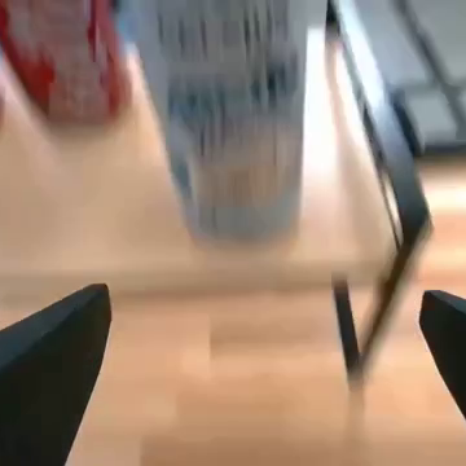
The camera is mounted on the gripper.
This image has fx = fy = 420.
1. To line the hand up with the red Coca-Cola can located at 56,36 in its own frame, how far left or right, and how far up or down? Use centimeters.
You'd move 10.1 cm to the left and 7.4 cm up.
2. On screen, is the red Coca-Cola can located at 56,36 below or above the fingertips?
The red Coca-Cola can located at 56,36 appears above the fingertips in the 2D image.
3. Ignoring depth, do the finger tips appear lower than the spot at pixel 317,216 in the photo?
Yes.
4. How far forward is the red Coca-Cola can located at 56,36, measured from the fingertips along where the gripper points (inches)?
5.3 in more.
